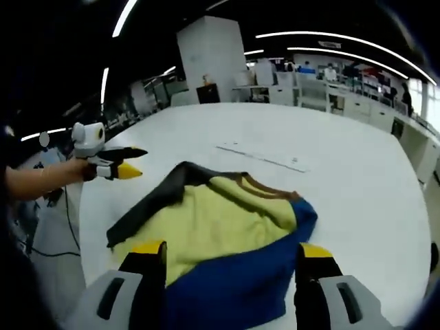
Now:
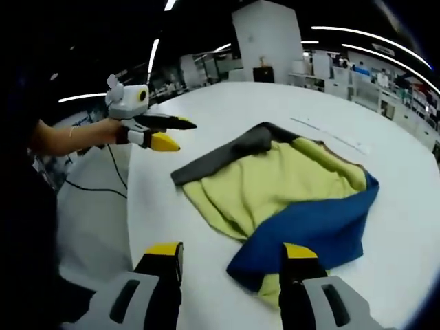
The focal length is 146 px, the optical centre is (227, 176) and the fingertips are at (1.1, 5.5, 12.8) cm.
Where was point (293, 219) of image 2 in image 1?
[200, 282]
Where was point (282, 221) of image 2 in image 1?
[188, 284]
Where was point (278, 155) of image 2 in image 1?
[193, 202]
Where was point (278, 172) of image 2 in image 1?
[190, 224]
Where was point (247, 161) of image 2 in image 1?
[164, 213]
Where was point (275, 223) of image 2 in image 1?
[180, 288]
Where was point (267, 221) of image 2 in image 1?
[171, 285]
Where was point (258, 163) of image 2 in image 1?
[173, 215]
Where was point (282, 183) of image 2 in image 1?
[192, 238]
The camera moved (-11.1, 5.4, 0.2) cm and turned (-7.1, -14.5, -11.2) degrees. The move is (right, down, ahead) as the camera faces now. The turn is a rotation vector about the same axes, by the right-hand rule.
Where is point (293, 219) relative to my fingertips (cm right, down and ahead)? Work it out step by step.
Same point in image 1: (200, 282)
Lens distortion: too large to triangulate
Estimated depth ≈ 16.7 cm
Right of the camera ≈ 8.3 cm
Down from the camera ≈ 5.5 cm
Offset = (right, down, depth) − fingertips = (8.3, 5.5, 16.7) − (1.1, 5.5, 12.8) = (7.2, 0.0, 3.9) cm
Would the fingertips close on that exact spot? no
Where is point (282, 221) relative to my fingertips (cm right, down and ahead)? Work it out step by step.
Same point in image 1: (188, 284)
Lens distortion: too large to triangulate
Estimated depth ≈ 16.9 cm
Right of the camera ≈ 6.9 cm
Down from the camera ≈ 5.6 cm
Offset = (right, down, depth) − fingertips = (6.9, 5.6, 16.9) − (1.1, 5.5, 12.8) = (5.8, 0.1, 4.1) cm
Would the fingertips close on that exact spot? no
